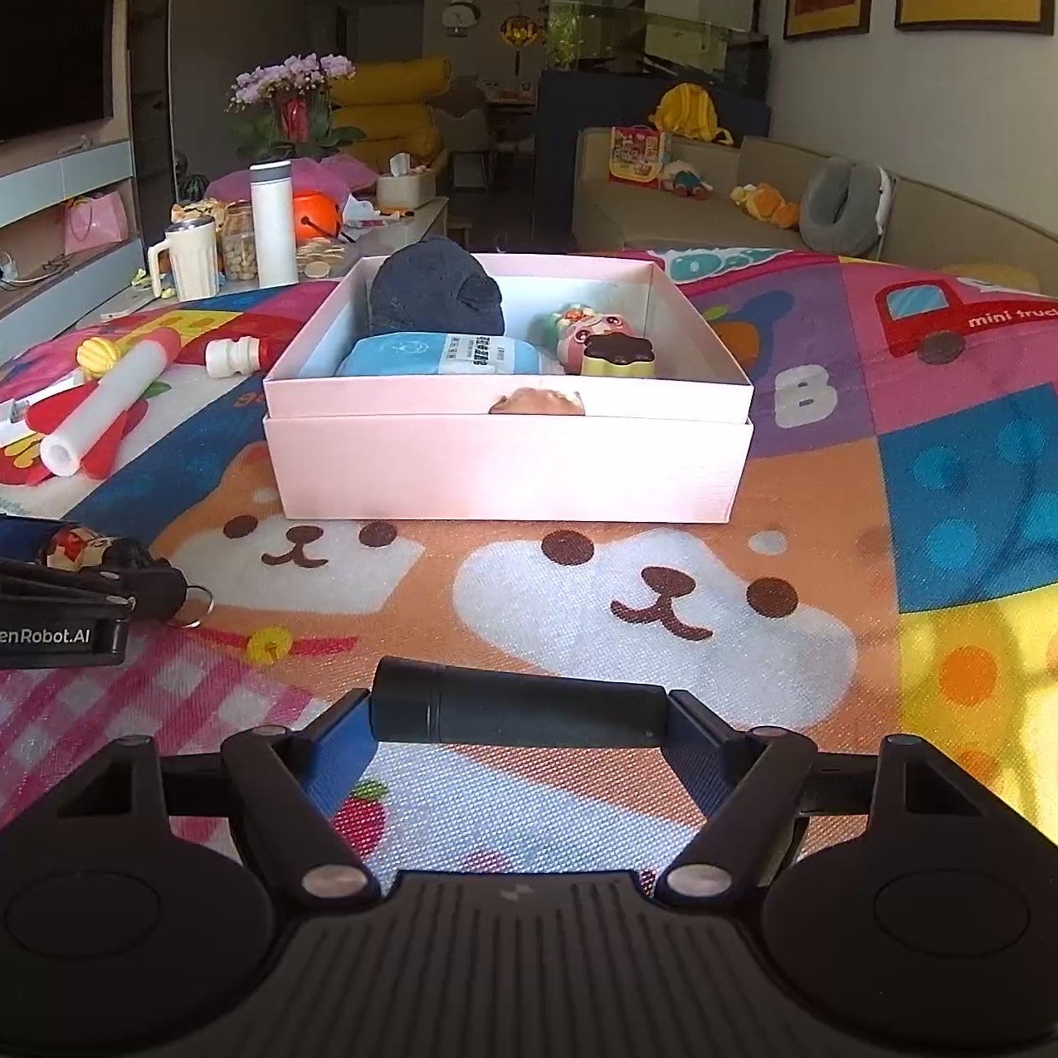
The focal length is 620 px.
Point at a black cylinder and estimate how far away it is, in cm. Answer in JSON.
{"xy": [417, 703], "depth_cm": 12.4}
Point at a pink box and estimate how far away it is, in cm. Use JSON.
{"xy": [408, 448], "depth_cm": 23.8}
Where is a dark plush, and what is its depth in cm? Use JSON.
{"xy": [436, 287], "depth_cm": 30.8}
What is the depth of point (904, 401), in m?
0.254
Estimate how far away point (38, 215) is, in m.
1.739
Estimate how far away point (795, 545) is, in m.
0.250
